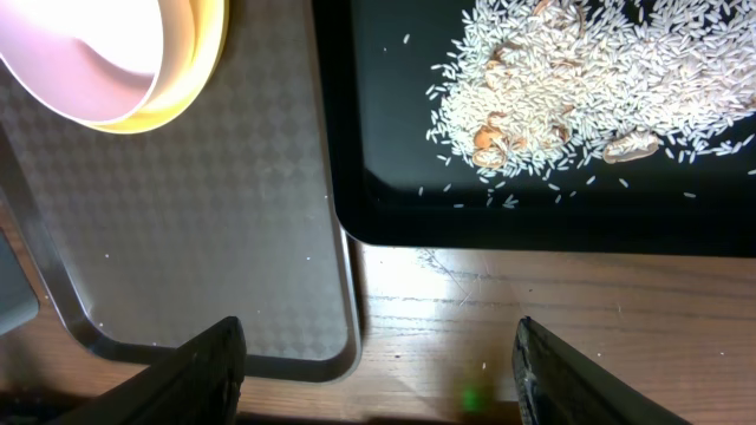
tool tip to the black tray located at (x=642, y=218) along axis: 0.136 metres
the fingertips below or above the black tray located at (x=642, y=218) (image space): Below
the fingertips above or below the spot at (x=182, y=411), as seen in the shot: Above
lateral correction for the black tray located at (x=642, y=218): Right
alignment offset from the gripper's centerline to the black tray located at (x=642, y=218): Right 0.160 metres, down 0.028 metres
